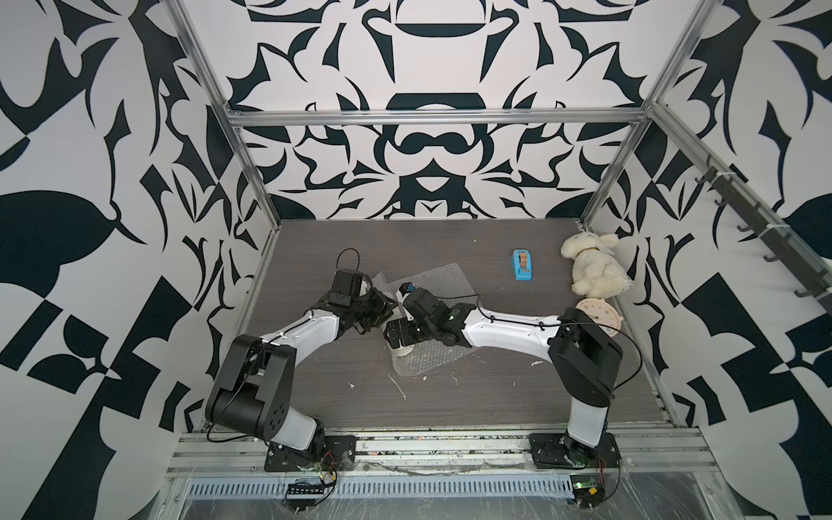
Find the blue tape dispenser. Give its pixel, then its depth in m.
(522, 258), 1.064 m
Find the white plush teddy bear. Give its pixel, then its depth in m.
(599, 272), 0.956 m
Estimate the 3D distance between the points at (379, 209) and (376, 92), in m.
0.43
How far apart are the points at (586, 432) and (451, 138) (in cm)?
82.7
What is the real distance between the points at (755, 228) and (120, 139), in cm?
121.0
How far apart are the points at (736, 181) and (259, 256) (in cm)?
134.5
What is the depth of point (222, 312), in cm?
94.2
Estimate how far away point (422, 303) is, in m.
0.68
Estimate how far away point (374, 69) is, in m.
0.86
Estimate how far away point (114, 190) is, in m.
0.60
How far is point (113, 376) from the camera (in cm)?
60.3
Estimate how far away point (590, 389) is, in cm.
47.1
